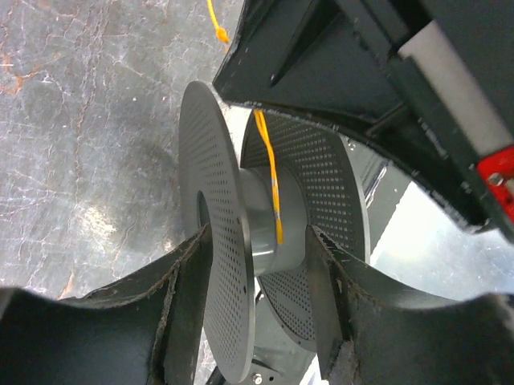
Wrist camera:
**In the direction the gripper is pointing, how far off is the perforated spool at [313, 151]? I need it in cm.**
Roughly 5.8 cm.

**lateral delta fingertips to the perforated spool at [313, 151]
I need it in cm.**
From here, 3.3 cm right.

